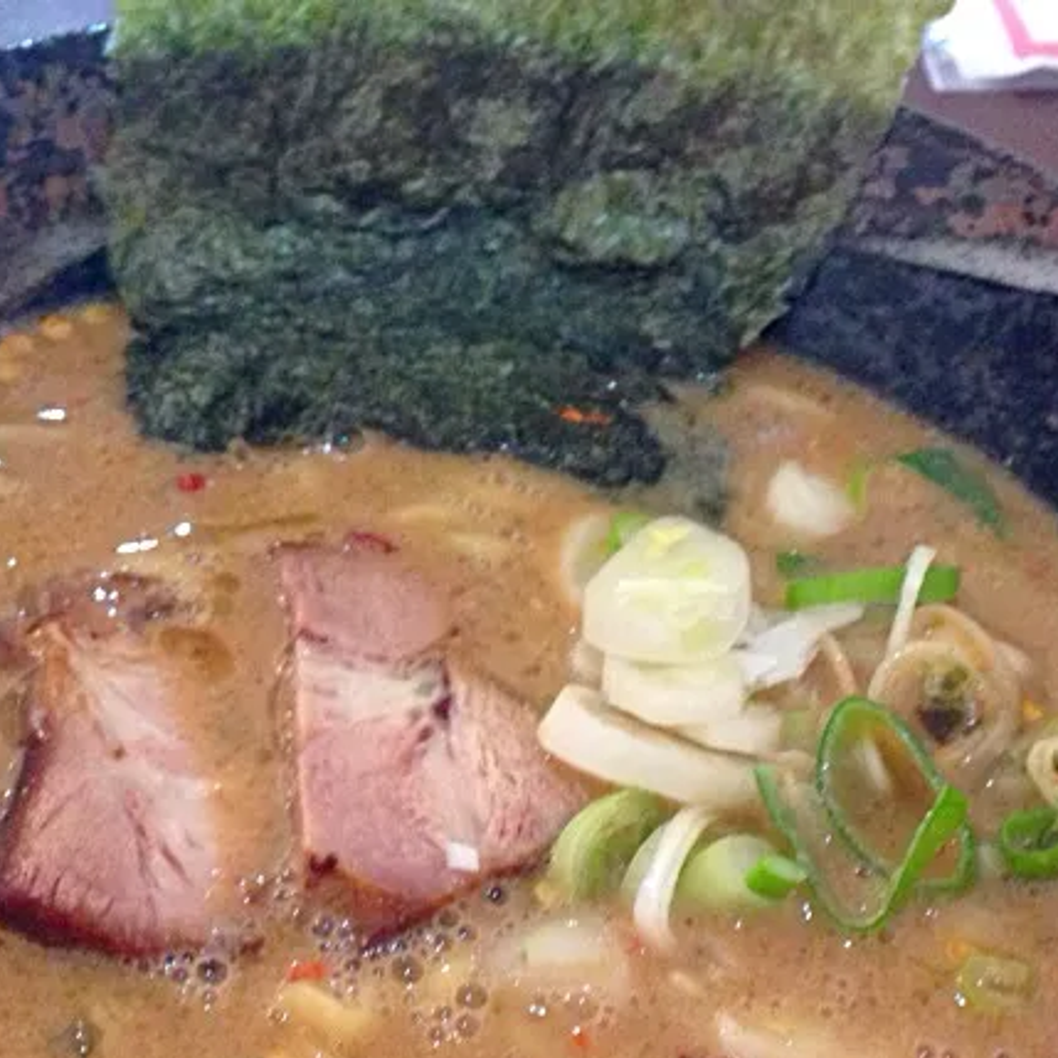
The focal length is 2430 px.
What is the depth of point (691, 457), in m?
0.282
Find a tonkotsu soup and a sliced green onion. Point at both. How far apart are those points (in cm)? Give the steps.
Tonkotsu soup: pixel (418, 987), depth ≈ 23.5 cm
Sliced green onion: pixel (842, 864), depth ≈ 24.6 cm
Offset across the image ≈ 4.5 cm
Depth offset = 24.6 − 23.5 = 1.1 cm
Total distance = √(offset across the image² + depth offset²) = √(4.5² + 1.1²) = 4.6 cm
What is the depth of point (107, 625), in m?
0.259
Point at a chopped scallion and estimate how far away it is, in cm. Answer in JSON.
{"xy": [874, 783], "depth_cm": 25.1}
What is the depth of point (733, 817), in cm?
24.7
